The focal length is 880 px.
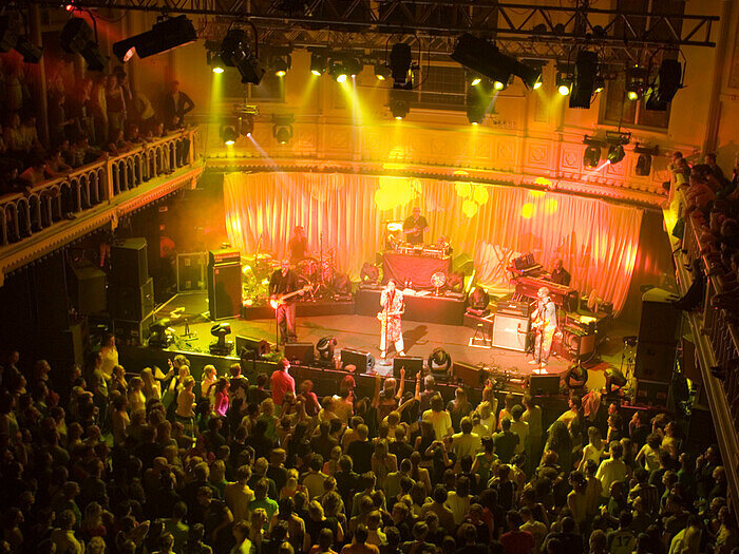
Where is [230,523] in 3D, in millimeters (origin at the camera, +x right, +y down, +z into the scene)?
(-1357, 2418, 8649)

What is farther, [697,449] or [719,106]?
[719,106]

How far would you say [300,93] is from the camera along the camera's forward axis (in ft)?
67.1

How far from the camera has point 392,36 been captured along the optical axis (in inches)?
668

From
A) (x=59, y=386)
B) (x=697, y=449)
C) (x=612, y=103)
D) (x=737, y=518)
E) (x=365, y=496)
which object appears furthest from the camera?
(x=612, y=103)

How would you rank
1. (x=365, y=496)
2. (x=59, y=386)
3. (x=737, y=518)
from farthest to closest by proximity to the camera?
(x=59, y=386) > (x=365, y=496) > (x=737, y=518)

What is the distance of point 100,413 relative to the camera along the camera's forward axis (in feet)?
41.9

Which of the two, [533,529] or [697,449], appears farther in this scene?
[697,449]

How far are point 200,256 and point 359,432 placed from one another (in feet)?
33.7

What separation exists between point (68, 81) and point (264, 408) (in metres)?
8.32

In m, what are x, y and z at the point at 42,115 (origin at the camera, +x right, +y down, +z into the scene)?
(-5.48, -2.71, 14.96)

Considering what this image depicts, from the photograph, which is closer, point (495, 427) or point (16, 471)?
point (16, 471)

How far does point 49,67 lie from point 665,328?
12062 millimetres

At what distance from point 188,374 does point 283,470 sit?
3.63 m

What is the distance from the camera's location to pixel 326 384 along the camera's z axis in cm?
1436

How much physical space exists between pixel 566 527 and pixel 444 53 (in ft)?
35.9

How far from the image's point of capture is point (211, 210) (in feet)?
67.6

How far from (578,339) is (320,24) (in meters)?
8.01

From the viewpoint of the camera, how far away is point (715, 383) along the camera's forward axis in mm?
9145

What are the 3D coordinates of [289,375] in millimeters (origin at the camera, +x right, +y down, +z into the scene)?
(-1278, 1577, 14178)

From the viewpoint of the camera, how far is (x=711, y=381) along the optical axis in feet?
30.6

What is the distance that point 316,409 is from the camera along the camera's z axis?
39.9 ft

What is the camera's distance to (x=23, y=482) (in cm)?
916
